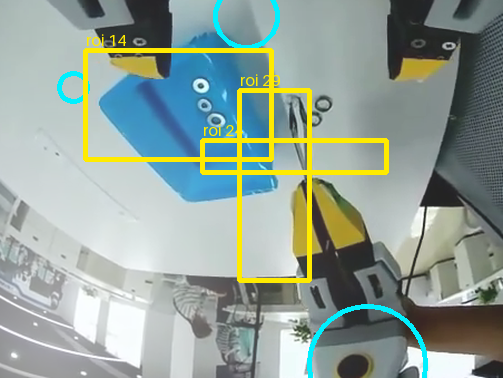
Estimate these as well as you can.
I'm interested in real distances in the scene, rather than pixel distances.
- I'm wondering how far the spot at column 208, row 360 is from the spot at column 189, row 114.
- distance from the spot at column 189, row 114 to the spot at column 208, row 360 is roughly 479.0 centimeters
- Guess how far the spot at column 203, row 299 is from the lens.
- In camera coordinates, the spot at column 203, row 299 has a depth of 211.7 centimeters.
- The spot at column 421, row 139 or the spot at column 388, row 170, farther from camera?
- Of the spot at column 421, row 139 and the spot at column 388, row 170, the one farther from the camera is the spot at column 388, row 170.
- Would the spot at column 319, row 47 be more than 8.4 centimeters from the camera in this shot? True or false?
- true
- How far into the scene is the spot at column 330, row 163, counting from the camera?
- The depth at the spot at column 330, row 163 is 28.4 centimeters.
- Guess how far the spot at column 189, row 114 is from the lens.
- The spot at column 189, row 114 lies at roughly 24.1 centimeters from the camera.
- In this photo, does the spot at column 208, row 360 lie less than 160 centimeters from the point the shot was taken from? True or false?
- false
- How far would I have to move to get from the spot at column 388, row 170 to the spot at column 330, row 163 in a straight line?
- The actual distance between the spot at column 388, row 170 and the spot at column 330, row 163 is close to 8.7 centimeters.
